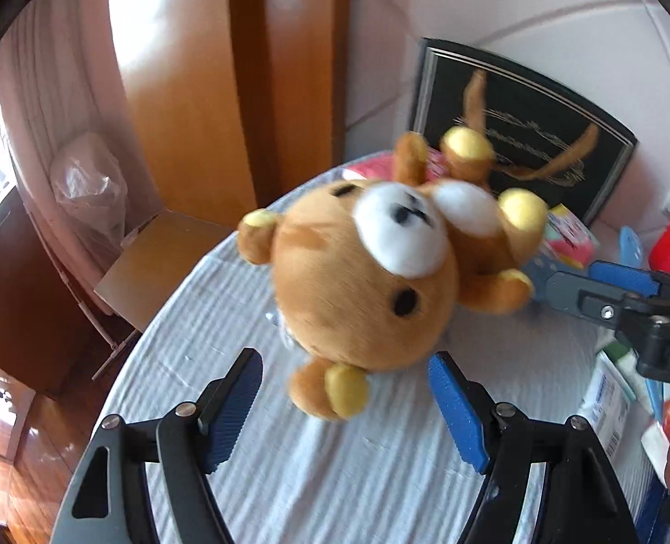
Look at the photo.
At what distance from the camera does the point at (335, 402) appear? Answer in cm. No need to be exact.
13 centimetres
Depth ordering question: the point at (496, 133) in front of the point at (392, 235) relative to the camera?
No
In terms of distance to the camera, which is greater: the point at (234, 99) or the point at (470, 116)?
The point at (234, 99)
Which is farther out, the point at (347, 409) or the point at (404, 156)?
The point at (404, 156)
